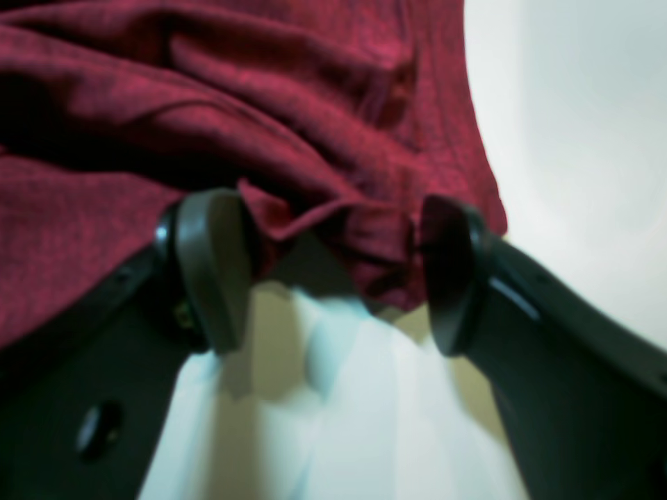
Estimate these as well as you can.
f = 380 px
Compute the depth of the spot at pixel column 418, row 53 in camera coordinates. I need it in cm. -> Approximately 13.1 centimetres
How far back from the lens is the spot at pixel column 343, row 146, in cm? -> Approximately 11.4 centimetres
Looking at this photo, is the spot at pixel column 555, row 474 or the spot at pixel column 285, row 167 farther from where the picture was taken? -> The spot at pixel column 285, row 167
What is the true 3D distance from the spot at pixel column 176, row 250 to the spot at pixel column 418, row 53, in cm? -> Approximately 10.6 centimetres
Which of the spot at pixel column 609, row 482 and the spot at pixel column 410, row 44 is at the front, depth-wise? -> The spot at pixel column 609, row 482
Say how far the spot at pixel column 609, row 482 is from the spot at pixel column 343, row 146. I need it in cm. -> Approximately 9.6 centimetres
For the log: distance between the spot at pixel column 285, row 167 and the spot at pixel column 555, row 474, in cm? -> Approximately 9.1 centimetres
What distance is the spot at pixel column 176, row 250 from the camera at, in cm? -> Approximately 7.8 centimetres
